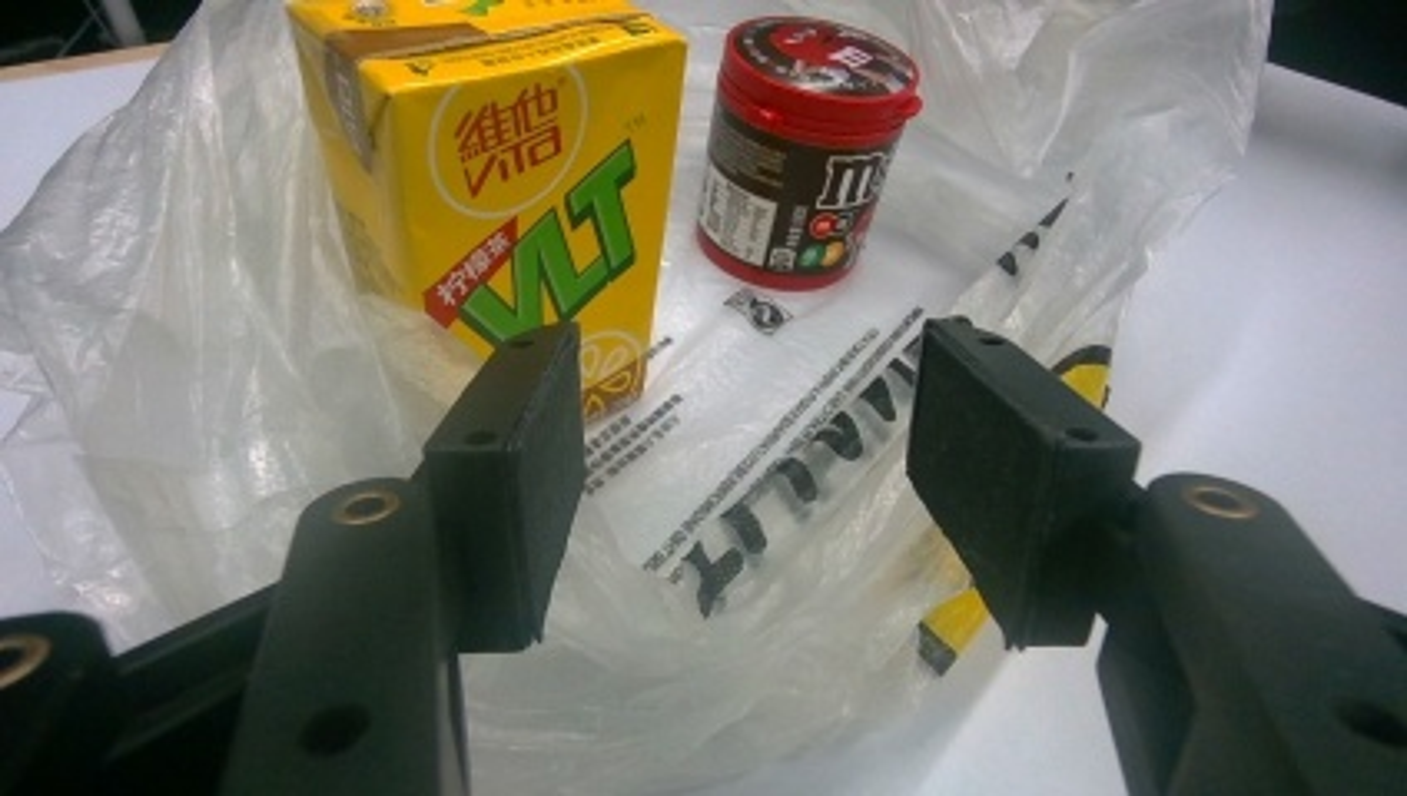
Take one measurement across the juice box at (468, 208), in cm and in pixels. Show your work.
Real span ≈ 7.1 cm
Edge pixels: (340, 208), (668, 208)
Span in pixels = 668 - 340 = 328 px
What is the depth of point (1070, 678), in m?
0.176
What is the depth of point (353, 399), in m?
0.124
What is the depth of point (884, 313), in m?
0.263
